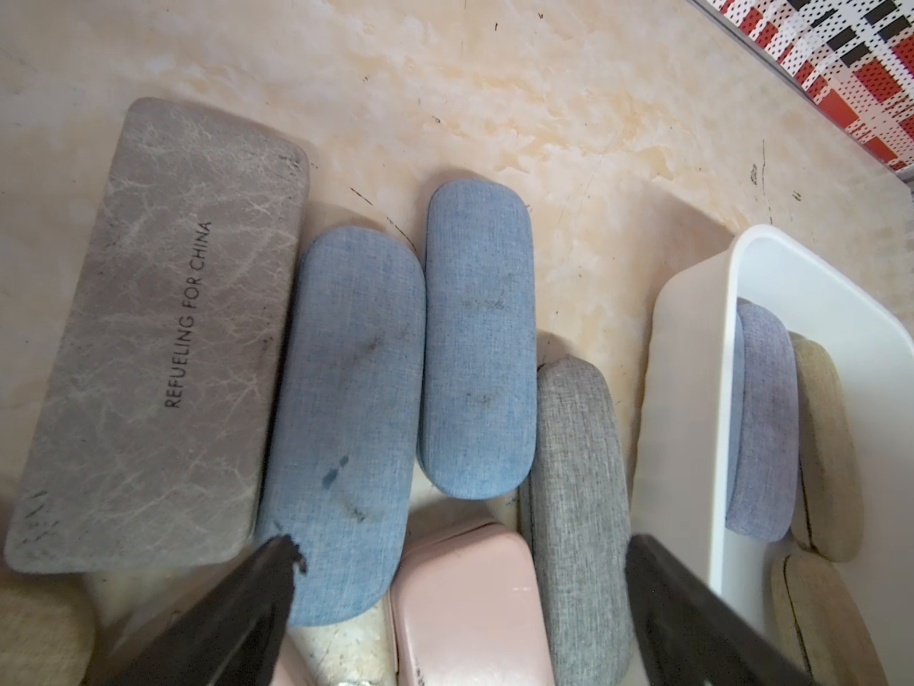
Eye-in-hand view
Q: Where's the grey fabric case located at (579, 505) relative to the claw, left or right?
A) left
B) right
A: B
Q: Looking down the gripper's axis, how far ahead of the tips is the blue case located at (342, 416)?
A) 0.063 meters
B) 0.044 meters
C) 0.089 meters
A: A
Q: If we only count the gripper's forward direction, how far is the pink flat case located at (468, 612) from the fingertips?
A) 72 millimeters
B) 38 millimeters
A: B
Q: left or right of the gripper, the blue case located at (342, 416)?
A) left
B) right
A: A
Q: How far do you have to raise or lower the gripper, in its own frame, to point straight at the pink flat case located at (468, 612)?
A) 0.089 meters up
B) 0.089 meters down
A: B
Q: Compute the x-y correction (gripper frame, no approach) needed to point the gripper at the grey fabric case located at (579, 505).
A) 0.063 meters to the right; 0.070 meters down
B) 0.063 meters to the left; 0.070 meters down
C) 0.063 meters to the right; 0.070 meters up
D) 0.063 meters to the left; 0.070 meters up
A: A
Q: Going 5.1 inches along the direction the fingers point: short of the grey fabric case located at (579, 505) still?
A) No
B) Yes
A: A
